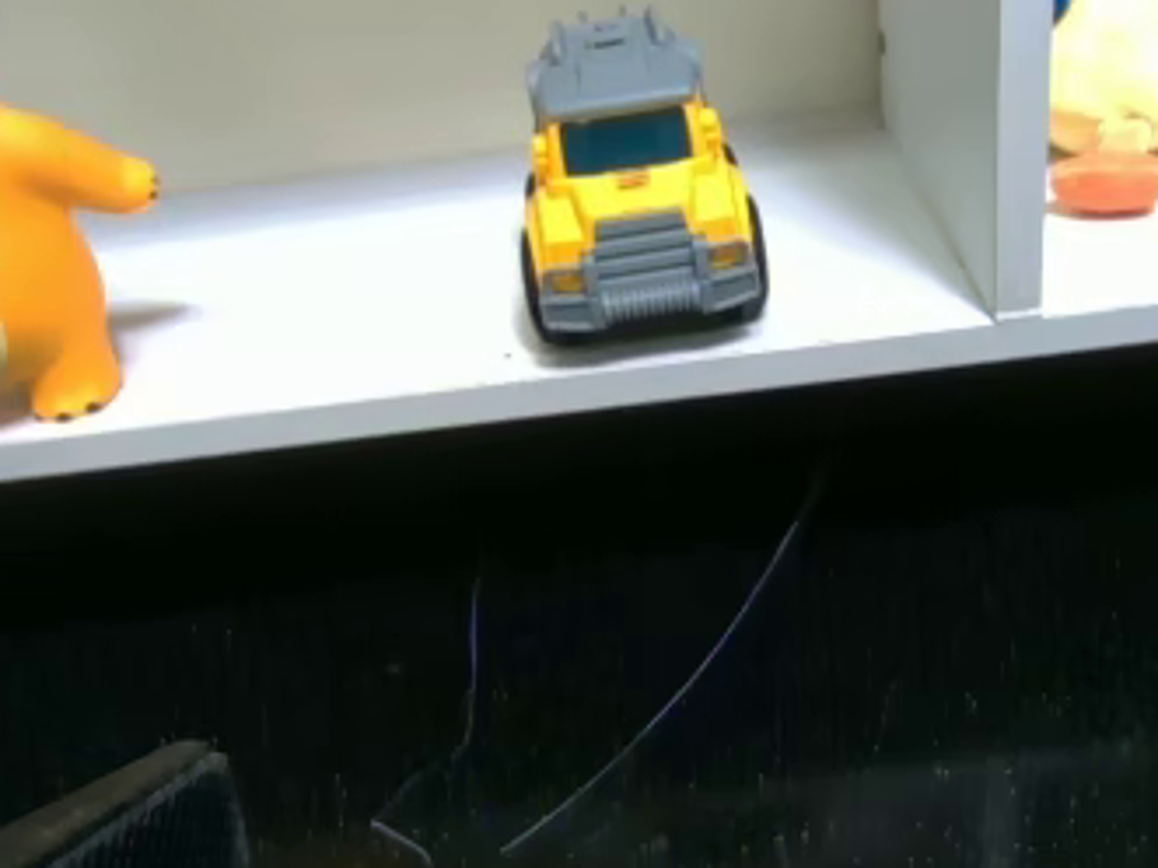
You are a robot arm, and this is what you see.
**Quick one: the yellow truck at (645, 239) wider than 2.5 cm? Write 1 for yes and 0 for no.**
1

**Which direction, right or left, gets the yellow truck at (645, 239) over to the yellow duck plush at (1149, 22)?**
right

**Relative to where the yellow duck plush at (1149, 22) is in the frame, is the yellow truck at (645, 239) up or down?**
down

